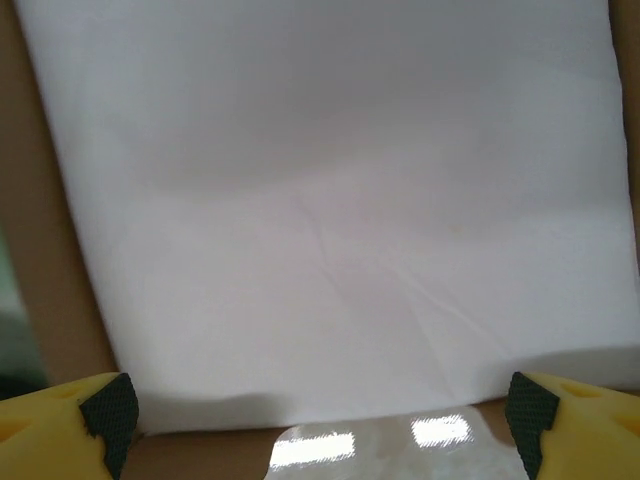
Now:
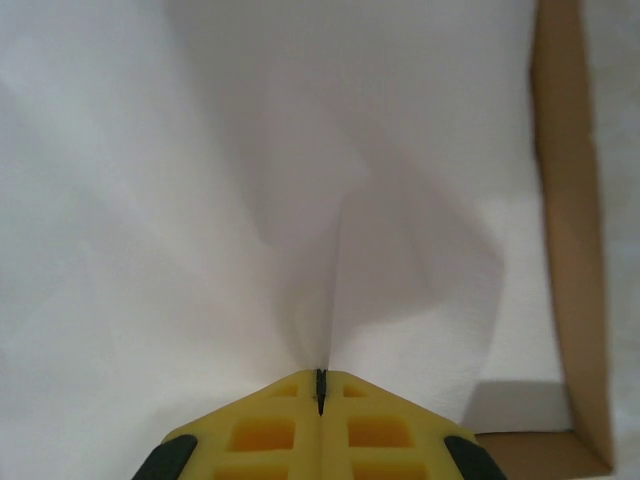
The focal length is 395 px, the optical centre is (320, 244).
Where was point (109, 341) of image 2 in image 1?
[178, 310]
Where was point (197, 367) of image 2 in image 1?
[266, 333]
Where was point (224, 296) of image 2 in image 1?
[292, 260]
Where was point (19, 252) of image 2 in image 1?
[88, 224]
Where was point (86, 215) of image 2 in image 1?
[152, 184]
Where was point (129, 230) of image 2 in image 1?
[195, 197]
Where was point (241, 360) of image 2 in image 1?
[310, 324]
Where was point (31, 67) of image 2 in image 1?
[93, 39]
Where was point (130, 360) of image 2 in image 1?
[199, 328]
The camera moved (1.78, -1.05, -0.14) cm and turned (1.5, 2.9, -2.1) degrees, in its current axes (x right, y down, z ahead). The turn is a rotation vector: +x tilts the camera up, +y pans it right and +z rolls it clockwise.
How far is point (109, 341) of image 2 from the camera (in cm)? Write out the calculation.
Match in image 1: (178, 310)
Lens distortion: small
With the camera's turn undone = (178, 310) rotated by (-1.5, -2.9, 2.1) degrees = (152, 316)
Disparity in x = 152 - 109 = 43 px
Pixels from centre = 152 - 320 = -168 px
Depth = (focal length · move right - pixels from centre · move ahead) / disparity = (395 · 1.78 - (-168) · (-0.14)) / 43 = (703.1 - 23.52) / 43 = 679.58 / 43 = 15.8 cm
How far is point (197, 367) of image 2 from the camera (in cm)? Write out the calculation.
Match in image 1: (266, 333)
Lens distortion: small
With the camera's turn undone = (266, 333) rotated by (-1.5, -2.9, 2.1) degrees = (242, 342)
Disparity in x = 242 - 197 = 45 px
Pixels from centre = 242 - 320 = -78 px
Depth = (focal length · move right - pixels from centre · move ahead) / disparity = (395 · 1.78 - (-78) · (-0.14)) / 45 = (703.1 - 10.92) / 45 = 692.18 / 45 = 15.4 cm
